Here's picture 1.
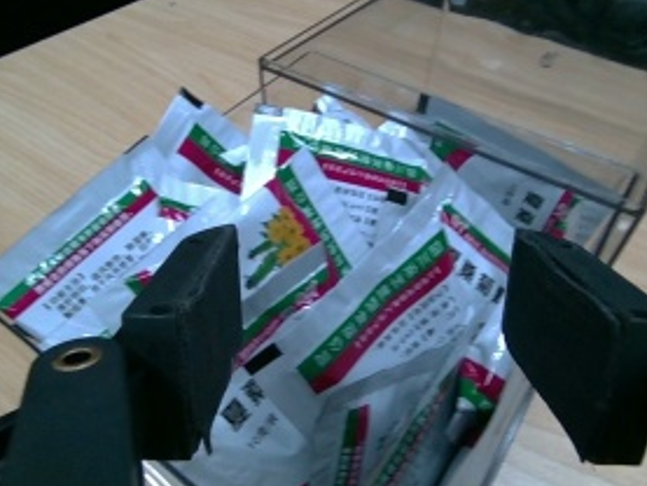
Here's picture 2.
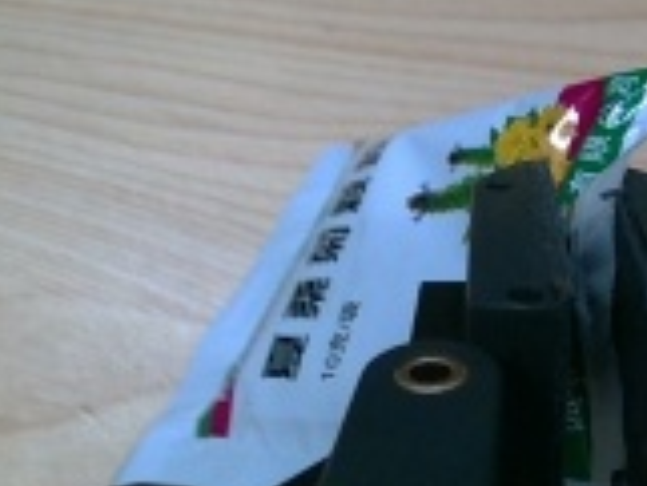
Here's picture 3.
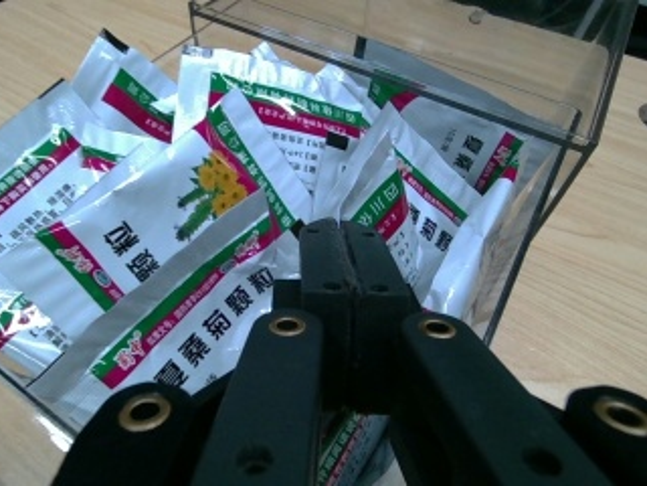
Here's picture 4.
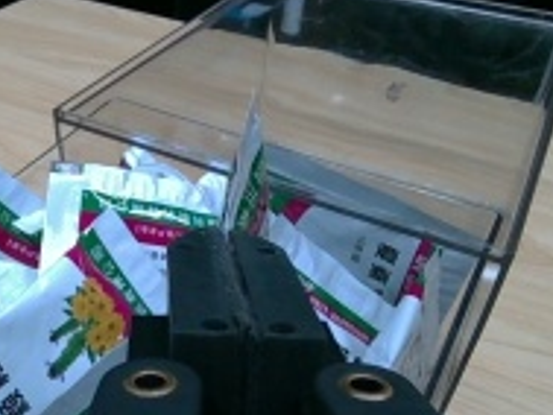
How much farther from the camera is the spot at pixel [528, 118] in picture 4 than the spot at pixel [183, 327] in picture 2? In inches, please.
7.6
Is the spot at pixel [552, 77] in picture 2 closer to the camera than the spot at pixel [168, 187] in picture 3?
No.
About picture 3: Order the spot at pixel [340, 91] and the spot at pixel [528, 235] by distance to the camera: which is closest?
spot at pixel [528, 235]
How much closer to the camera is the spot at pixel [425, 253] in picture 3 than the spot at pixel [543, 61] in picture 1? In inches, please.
6.9
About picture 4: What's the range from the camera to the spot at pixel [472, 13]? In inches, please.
13.0
